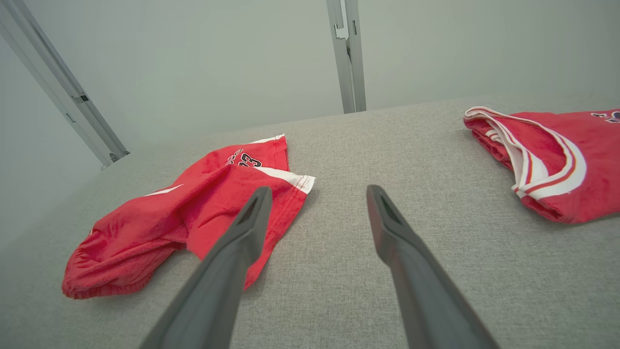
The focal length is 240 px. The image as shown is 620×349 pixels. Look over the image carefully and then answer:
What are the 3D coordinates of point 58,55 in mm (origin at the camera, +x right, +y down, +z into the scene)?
(-921, -439, 824)

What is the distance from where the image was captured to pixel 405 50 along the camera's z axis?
26.47 inches

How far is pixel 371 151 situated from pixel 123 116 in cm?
106.2

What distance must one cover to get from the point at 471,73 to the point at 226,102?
0.780m

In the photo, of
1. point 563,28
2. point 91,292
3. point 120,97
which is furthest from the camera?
point 120,97

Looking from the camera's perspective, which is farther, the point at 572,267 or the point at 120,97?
the point at 120,97

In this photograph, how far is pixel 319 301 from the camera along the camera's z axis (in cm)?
20.0

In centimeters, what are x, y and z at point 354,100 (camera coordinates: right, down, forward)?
(14.7, -24.2, 78.2)

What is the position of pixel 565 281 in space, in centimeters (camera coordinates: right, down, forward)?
(19.1, 8.0, 16.7)

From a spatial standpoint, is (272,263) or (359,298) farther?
(272,263)

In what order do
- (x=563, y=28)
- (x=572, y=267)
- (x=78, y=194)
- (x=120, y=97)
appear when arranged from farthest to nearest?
1. (x=120, y=97)
2. (x=563, y=28)
3. (x=78, y=194)
4. (x=572, y=267)

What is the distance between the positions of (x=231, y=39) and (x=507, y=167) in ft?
2.520

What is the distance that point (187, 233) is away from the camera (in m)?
0.256

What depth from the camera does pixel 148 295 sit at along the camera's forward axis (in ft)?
0.801

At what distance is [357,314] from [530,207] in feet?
0.586

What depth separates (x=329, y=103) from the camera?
2.616 feet

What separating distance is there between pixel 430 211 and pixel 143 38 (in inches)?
38.14

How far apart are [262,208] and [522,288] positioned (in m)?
0.207

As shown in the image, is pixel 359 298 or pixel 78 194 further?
pixel 78 194

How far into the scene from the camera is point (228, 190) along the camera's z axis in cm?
24.5

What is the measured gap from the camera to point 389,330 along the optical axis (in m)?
0.175

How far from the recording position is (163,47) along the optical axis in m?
0.765

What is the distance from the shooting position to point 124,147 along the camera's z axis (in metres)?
1.047
